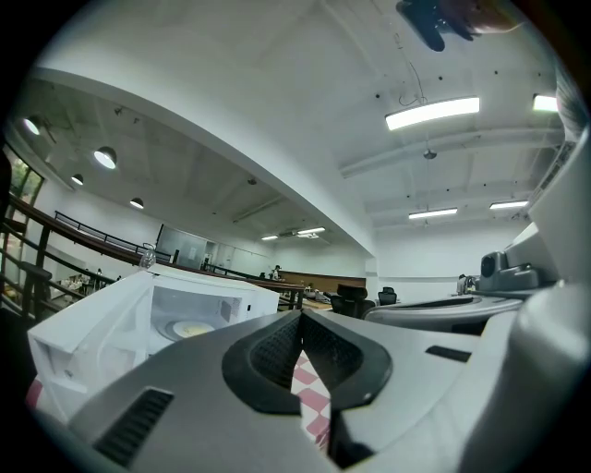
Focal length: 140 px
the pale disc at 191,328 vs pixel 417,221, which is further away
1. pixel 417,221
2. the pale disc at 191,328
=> 1
